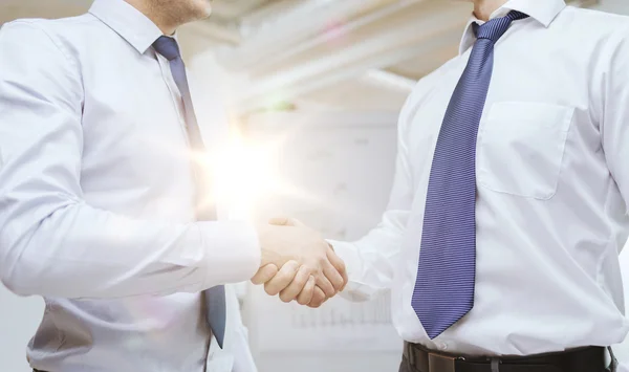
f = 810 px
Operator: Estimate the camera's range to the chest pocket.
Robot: Around 1.22 meters
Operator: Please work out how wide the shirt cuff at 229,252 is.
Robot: Around 0.07 meters
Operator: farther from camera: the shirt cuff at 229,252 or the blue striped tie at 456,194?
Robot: The blue striped tie
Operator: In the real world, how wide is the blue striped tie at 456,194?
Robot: Around 0.07 meters
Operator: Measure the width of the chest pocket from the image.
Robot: Around 0.13 meters
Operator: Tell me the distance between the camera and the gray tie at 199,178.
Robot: Around 1.19 meters
